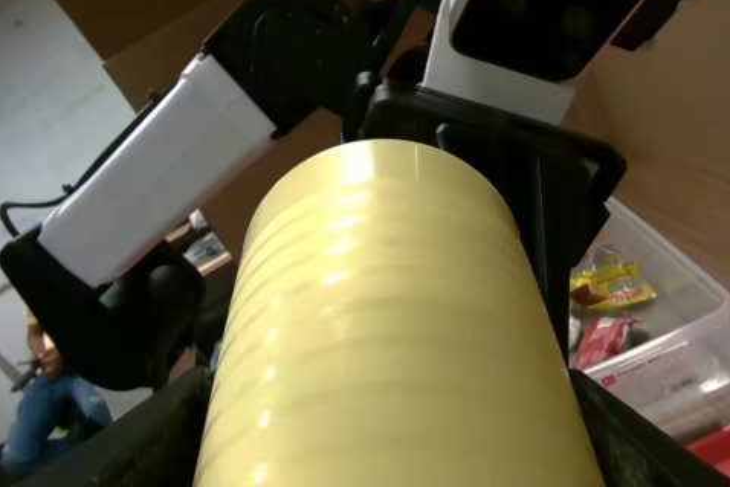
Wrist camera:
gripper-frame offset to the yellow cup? The fingertips need to go 0 centimetres to the right, 2 centimetres up and 2 centimetres back.
